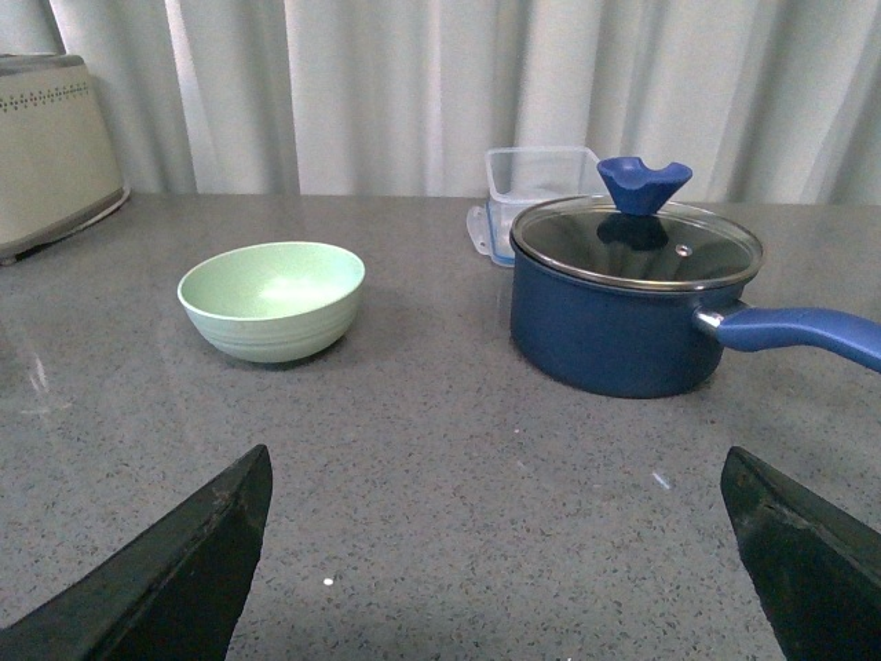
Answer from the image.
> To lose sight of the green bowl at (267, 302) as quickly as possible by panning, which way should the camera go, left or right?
right
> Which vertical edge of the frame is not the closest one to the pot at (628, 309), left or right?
left
